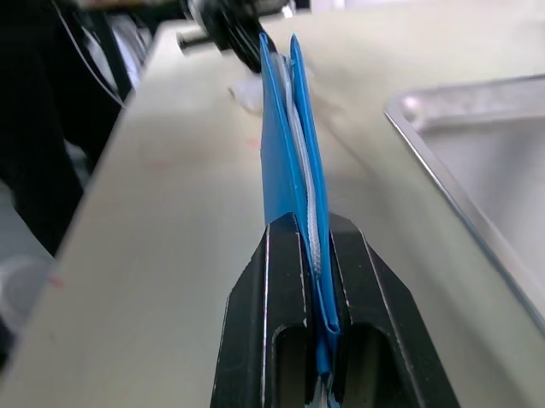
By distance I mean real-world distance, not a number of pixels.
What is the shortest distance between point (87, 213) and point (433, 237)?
21.6 cm

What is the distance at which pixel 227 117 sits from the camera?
319 millimetres

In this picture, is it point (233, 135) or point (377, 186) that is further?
point (233, 135)

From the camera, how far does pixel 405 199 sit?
0.203 meters

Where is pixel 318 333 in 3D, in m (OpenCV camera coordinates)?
(0.009, 0.024, 0.063)

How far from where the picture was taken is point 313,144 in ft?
0.319

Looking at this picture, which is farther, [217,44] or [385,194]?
[217,44]

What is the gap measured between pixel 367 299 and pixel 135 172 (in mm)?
237

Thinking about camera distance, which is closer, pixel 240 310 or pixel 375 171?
pixel 240 310

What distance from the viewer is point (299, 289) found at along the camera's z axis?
6.2 centimetres

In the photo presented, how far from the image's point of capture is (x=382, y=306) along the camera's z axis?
0.199 ft

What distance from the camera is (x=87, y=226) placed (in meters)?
0.214

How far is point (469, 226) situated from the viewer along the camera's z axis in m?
0.183

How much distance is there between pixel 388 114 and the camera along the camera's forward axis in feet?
0.912

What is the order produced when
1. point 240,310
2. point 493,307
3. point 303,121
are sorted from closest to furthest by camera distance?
point 240,310 → point 303,121 → point 493,307

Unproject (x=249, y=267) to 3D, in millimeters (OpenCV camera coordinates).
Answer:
(-5, 13, 69)

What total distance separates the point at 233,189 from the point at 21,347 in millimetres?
139

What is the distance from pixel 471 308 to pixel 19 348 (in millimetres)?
205

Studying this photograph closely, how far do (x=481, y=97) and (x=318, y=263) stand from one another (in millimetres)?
290

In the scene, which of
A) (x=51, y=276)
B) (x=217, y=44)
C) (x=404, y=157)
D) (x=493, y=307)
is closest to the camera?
(x=493, y=307)

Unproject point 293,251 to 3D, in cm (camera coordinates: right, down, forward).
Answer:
(0.5, 1.0, 7.0)

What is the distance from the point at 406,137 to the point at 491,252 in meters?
0.112

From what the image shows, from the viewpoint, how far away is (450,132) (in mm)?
267
